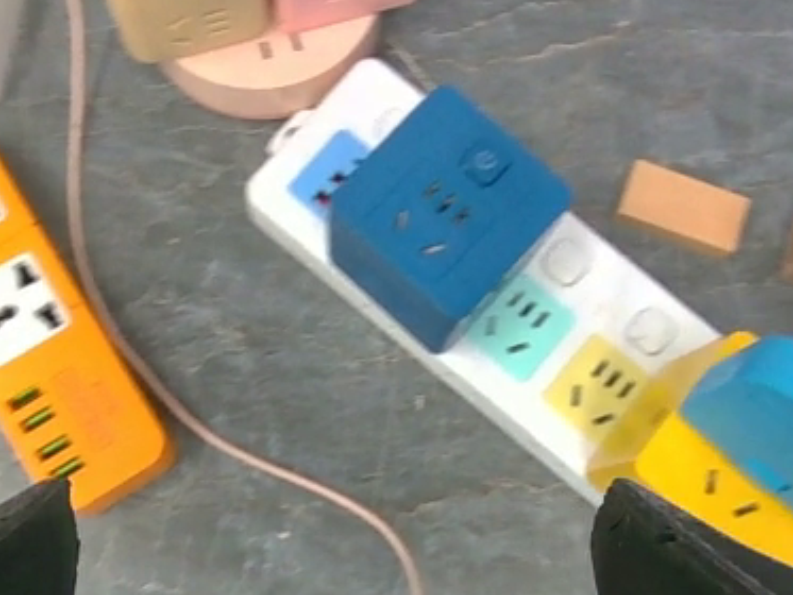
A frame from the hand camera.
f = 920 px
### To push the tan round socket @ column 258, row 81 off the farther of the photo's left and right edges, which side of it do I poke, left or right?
Left.

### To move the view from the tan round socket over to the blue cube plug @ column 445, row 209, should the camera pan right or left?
Right.

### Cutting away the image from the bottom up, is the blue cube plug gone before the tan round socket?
Yes.

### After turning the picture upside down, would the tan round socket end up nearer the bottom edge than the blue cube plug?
Yes.

